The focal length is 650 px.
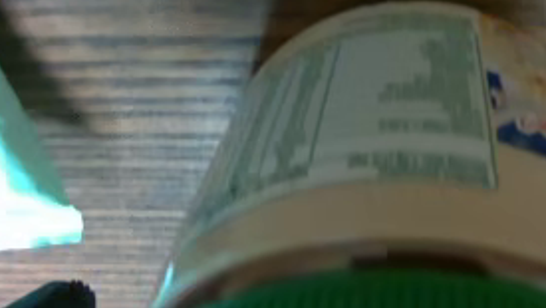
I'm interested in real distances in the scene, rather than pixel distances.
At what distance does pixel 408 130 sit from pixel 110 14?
68 mm

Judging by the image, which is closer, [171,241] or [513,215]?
[513,215]

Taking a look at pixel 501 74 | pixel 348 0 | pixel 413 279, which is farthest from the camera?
pixel 348 0

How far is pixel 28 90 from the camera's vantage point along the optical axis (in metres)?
0.131

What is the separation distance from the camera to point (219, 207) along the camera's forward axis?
7.6cm

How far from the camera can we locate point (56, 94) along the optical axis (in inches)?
5.14

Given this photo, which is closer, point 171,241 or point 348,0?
point 348,0

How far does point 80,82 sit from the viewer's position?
12.8 cm

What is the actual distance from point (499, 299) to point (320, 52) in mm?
52

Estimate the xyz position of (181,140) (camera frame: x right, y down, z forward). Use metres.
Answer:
(-0.017, -0.003, 0.131)

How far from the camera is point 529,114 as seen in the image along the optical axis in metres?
0.075

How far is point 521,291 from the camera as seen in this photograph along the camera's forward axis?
0.053m

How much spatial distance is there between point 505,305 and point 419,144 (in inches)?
0.82

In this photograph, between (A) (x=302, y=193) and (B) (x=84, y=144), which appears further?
(B) (x=84, y=144)

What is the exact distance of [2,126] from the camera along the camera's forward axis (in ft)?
0.384

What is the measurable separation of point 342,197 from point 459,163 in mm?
13

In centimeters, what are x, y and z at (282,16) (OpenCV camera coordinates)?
(0.2, -2.4, 11.1)

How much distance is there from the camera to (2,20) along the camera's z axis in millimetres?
123

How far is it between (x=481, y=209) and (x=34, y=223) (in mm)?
90

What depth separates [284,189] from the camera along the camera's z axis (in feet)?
0.224

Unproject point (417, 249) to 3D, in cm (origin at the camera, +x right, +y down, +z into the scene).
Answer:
(1.3, 0.8, 5.6)

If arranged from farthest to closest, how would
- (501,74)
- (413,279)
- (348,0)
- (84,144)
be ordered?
(84,144) > (348,0) > (501,74) > (413,279)

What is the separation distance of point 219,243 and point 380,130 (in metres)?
0.021
